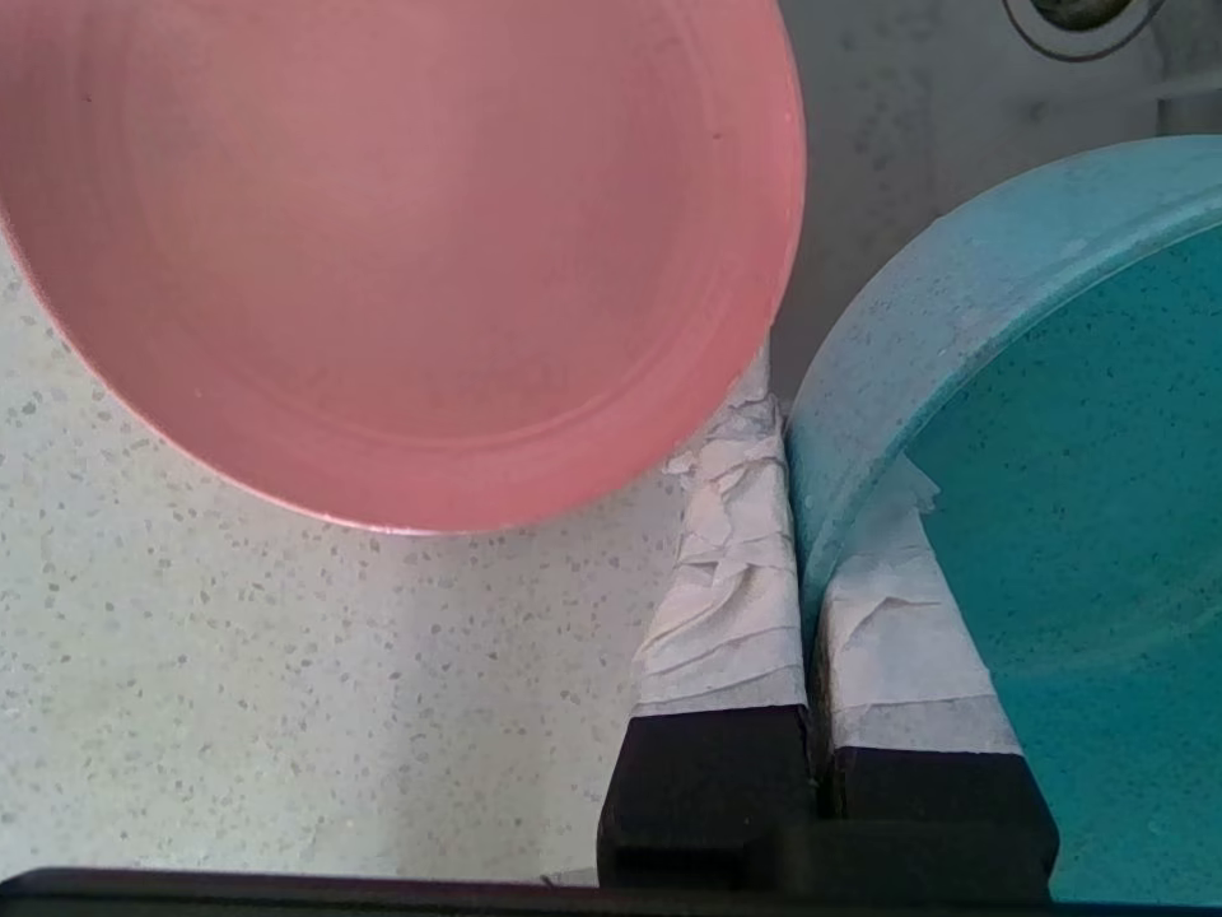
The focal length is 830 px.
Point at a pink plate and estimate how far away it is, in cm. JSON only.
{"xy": [385, 256], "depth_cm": 23.8}
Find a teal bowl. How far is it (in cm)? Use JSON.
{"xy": [1161, 510], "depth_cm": 17.0}
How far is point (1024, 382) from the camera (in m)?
0.151
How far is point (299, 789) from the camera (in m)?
0.298
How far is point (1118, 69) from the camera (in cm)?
50.0
